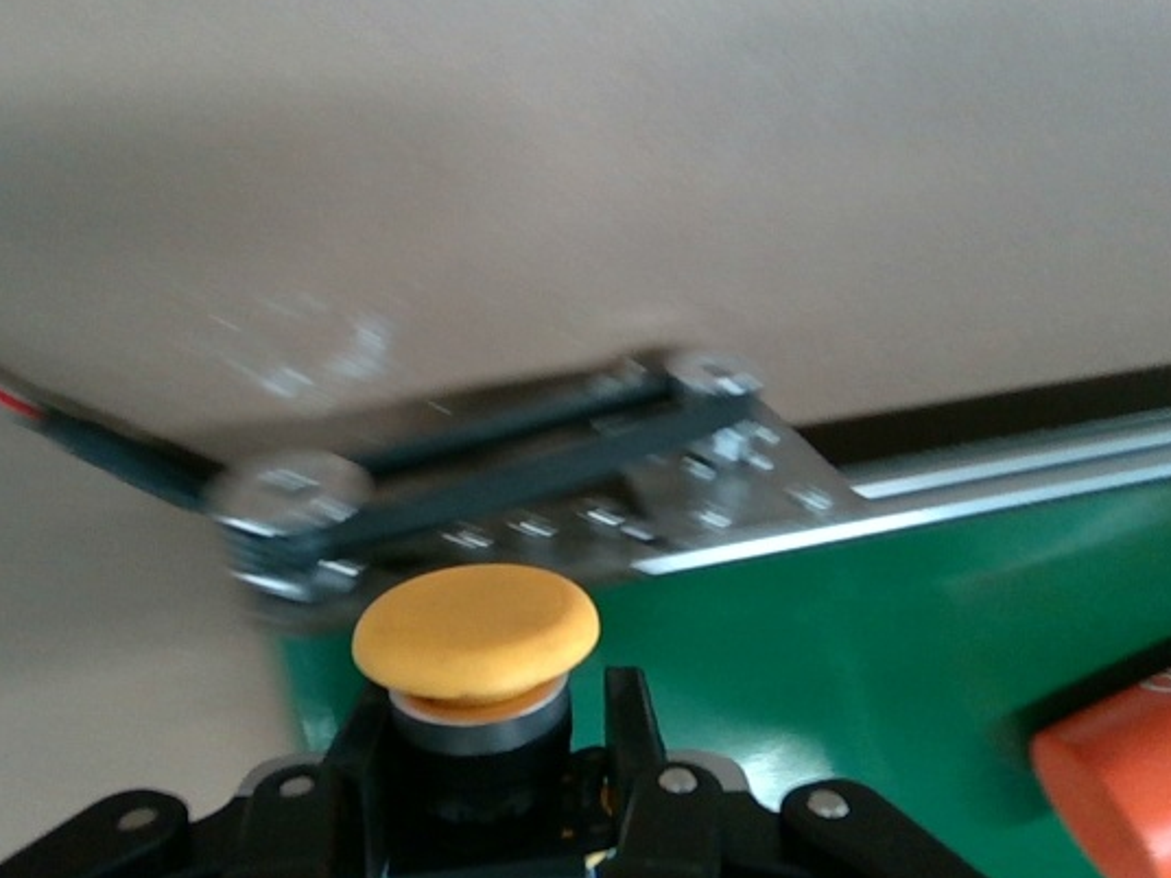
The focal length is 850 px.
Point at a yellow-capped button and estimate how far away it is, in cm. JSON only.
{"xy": [464, 636], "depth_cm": 12.9}
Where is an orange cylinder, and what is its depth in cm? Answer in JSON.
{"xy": [1145, 772], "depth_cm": 20.9}
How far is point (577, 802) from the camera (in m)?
0.129
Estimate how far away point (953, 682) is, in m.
0.211
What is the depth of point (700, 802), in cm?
11.1
